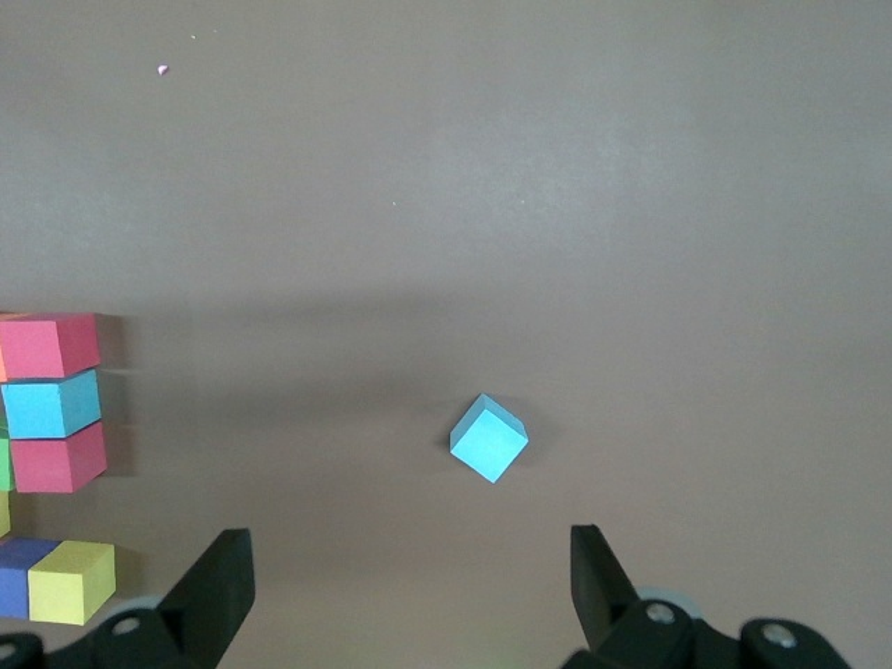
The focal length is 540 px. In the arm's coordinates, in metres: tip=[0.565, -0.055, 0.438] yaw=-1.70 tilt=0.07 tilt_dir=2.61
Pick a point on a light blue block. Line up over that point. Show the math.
Light blue block: at (488, 438)
Spot straight below the gripper: (446, 320)
Error right in the image ≈ 0.043 m
Error up in the image ≈ -0.115 m
Image right, in the arm's axes = (cos(yaw), sin(yaw)) = (cos(-1.70), sin(-1.70)) = (-0.129, -0.992)
Image up, in the arm's axes = (-sin(yaw), cos(yaw)) = (0.992, -0.129)
Move = error right × image right + error up × image up = 0.043 × (-0.129, -0.992) + (-0.115) × (0.992, -0.129) = (-0.120, -0.028) m
New position = tip + move = (0.565, -0.055) + (-0.120, -0.028) = (0.445, -0.083) m
Length of the move = √((-0.120)² + (-0.028)²) = 0.123 m
Already lined up (within 0.02 m)? 0.123 ≥ 0.02, so no
